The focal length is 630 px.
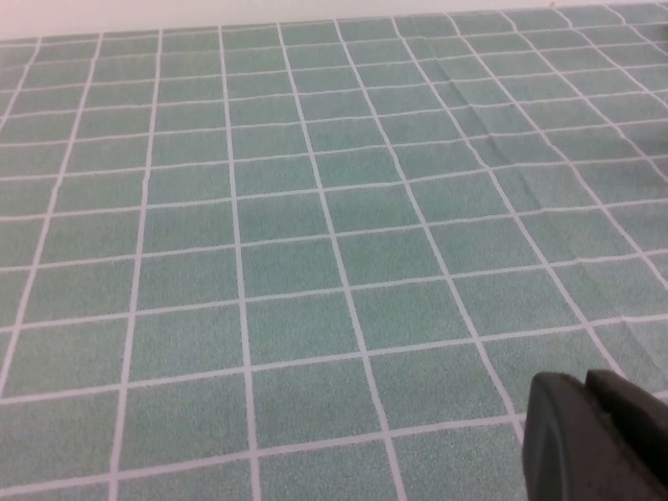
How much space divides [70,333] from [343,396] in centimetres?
12.5

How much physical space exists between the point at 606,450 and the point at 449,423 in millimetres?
162

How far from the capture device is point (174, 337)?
0.28 m

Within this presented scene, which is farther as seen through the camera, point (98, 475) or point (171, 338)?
point (171, 338)

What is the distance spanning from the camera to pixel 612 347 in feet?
0.89

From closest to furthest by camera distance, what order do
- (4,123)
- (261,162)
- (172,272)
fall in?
(172,272), (261,162), (4,123)

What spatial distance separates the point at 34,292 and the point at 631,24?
52.4cm

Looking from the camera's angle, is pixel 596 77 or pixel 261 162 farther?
pixel 596 77

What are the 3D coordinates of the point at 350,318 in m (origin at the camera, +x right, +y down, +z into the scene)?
(0.006, 0.028, 0.286)

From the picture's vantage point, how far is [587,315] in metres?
0.28

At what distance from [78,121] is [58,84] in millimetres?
67

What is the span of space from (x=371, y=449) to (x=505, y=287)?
0.358 feet

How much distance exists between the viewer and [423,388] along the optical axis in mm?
255

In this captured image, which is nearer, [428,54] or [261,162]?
[261,162]

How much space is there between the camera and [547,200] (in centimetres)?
35.2

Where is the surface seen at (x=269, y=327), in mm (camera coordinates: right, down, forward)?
(-30, 31, 283)

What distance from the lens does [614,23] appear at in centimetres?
56.1

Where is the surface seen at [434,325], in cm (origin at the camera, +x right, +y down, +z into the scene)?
(4.4, 3.0, 28.2)

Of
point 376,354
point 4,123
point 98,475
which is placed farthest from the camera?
point 4,123

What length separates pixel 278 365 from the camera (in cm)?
26.6

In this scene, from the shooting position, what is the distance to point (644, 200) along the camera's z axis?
350 mm

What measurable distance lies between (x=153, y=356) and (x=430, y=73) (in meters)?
0.32

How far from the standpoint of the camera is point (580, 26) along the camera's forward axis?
0.56 meters
